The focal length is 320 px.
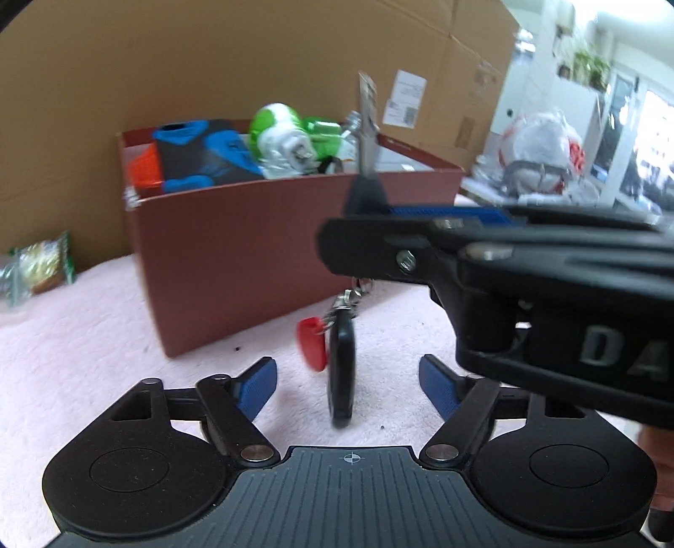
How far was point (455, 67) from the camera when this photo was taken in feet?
1.43

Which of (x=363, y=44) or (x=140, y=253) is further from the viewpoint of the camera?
(x=363, y=44)

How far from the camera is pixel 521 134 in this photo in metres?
0.59

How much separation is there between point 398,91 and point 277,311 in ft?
1.22

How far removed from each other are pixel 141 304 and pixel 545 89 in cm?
128.9

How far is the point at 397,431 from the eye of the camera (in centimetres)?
16.7

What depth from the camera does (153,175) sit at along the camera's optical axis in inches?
6.65

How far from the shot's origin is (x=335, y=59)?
0.30 metres

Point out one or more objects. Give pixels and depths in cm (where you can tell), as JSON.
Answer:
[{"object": "black fob", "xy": [342, 371]}, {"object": "pink cloth", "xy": [84, 337], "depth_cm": 16.4}, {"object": "red tag", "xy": [312, 344]}]

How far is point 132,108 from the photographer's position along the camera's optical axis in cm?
19.8

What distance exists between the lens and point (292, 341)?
0.21 meters

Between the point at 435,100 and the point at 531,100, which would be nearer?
the point at 435,100

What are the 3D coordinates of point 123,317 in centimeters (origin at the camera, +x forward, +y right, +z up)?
(18.8, -16.5, -2.2)

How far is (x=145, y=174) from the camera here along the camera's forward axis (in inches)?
6.68

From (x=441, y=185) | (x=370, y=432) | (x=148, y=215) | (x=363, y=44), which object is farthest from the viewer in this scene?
(x=363, y=44)

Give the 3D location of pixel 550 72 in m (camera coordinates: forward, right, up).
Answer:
(0.781, 0.742, 0.788)

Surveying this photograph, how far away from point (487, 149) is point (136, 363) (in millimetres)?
819

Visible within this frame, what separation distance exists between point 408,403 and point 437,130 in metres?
0.50
